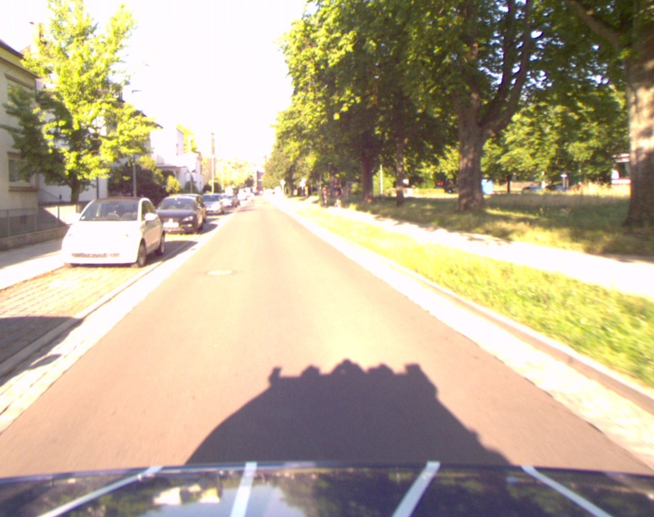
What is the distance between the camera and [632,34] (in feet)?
41.0

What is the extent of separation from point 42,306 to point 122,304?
119 centimetres

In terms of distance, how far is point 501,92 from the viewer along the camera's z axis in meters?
22.5

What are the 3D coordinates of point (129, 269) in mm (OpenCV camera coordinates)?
(-4439, 250, 11546)

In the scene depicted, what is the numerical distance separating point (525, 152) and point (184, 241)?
57211 millimetres

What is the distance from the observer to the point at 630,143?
12677 millimetres

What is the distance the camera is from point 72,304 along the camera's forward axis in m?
7.91

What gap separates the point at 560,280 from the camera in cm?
855

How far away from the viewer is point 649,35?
11860mm

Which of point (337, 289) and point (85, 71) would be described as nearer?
point (337, 289)

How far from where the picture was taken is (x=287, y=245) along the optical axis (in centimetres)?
1607

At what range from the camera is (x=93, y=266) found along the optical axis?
1018cm

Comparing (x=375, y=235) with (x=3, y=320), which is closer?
(x=3, y=320)

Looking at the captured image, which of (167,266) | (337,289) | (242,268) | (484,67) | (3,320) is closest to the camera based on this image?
(3,320)

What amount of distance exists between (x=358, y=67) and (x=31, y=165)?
53.0 ft

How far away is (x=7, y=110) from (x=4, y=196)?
3.51 meters

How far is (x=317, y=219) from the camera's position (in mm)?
25445

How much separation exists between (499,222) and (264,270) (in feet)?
32.7

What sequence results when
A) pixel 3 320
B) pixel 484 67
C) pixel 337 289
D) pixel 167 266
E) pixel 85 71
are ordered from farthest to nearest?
pixel 484 67, pixel 85 71, pixel 167 266, pixel 337 289, pixel 3 320

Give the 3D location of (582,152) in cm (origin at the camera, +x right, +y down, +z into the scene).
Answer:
(2384, -1034, 5464)

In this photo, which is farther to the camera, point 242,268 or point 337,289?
point 242,268

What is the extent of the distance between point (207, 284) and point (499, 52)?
21.4 meters

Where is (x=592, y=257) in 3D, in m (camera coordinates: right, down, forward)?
(5.12, -0.11, 11.64)
